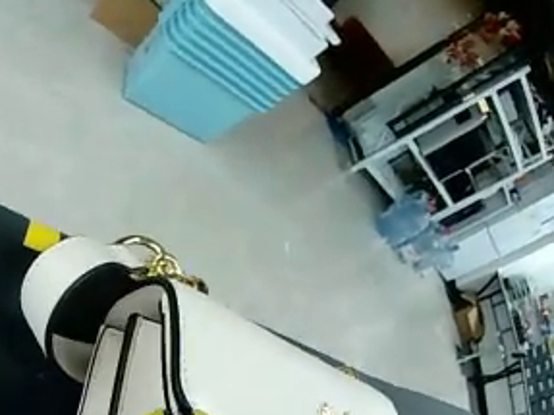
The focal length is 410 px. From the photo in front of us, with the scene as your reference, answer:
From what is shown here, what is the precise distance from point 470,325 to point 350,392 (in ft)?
18.248

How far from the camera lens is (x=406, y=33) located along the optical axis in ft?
16.192

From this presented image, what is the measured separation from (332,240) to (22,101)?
78.00 inches

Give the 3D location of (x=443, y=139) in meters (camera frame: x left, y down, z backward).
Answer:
(-1.496, -0.628, -3.414)

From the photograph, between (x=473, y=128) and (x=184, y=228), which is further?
(x=473, y=128)

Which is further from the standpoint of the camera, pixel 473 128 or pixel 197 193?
pixel 473 128

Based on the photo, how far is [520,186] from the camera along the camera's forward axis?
13.548ft

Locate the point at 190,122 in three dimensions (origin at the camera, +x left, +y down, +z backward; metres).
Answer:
(0.358, -0.370, -1.706)

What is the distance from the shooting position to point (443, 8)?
474.0cm

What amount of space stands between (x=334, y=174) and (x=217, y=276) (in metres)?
1.974

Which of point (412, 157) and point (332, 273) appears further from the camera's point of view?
point (412, 157)

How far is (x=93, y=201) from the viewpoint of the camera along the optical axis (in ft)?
3.893

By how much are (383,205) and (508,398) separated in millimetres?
3229

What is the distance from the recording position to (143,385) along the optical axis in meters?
0.114

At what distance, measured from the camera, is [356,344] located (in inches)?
88.43

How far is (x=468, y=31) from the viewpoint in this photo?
2.969m

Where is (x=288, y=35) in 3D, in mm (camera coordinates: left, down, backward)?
(-69, -622, -1400)

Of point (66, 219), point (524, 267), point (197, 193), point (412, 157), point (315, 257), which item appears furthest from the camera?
point (524, 267)

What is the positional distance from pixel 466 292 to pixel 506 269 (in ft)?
2.313

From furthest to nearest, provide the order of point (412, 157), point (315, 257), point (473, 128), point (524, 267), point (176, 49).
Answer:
point (524, 267) → point (412, 157) → point (473, 128) → point (315, 257) → point (176, 49)

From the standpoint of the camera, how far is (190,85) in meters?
1.543

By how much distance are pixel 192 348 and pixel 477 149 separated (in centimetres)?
415.5

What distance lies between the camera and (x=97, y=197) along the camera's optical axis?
1.209m
